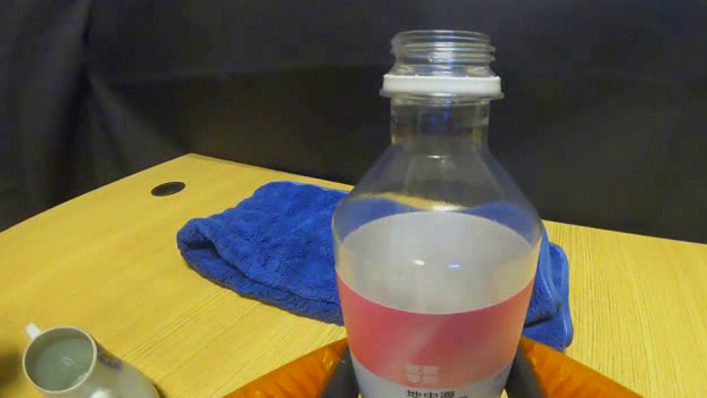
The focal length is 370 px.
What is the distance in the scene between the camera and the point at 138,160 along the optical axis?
0.64 meters

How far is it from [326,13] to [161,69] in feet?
1.17

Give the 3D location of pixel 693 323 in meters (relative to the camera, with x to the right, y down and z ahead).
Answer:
(0.251, 0.116, 0.171)

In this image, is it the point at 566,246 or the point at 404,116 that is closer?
the point at 404,116

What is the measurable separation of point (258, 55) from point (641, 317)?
56.5cm

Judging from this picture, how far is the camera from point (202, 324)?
235mm

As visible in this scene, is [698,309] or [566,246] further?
[566,246]

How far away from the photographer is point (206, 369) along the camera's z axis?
192 millimetres

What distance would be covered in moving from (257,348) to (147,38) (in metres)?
0.62

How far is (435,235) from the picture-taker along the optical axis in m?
0.07

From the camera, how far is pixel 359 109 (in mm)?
432

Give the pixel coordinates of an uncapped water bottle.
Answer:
(438, 271)

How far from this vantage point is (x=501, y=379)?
0.09 metres

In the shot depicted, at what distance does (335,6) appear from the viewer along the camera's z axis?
0.39 metres

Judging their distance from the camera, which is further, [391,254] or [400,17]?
[400,17]

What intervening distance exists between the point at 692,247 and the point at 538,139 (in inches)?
9.30

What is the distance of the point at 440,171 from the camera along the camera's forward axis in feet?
0.26

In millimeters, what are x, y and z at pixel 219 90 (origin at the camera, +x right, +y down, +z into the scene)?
(-229, -197, 554)
